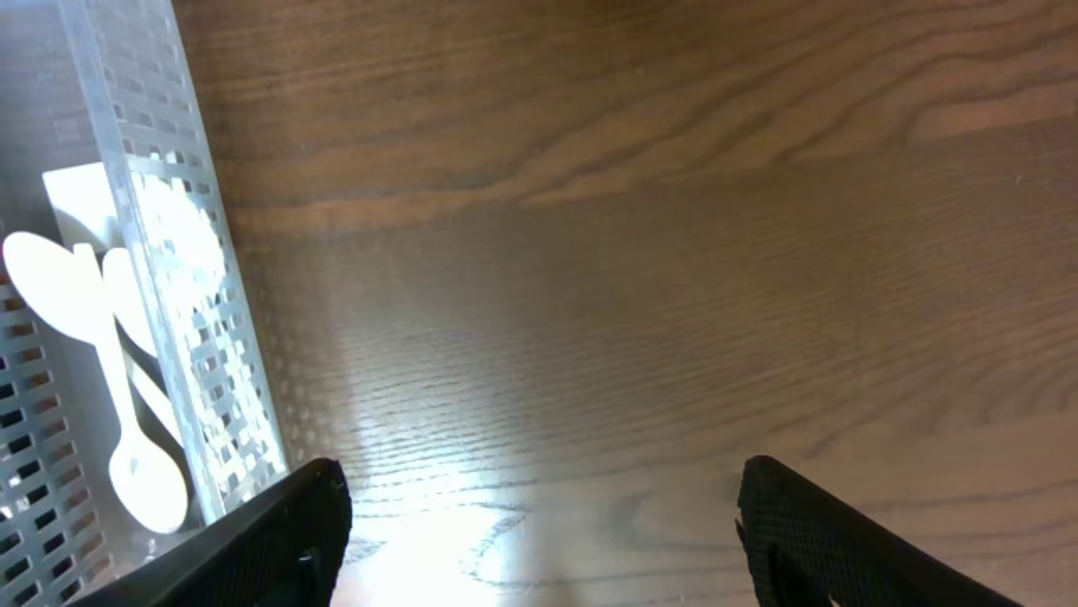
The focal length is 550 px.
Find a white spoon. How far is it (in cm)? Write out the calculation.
Location: (58, 284)
Edge pixels: (37, 236), (180, 523)
Size in pixels = √((180 - 37)² + (523 - 236)²) = 321 px
Actual size ≈ 16.7 cm
Depth = focal length × actual size / size in pixels = 550 × 16.7 / 321 = 28.6 cm
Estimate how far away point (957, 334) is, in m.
0.329
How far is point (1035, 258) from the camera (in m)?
0.324
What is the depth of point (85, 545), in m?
0.292
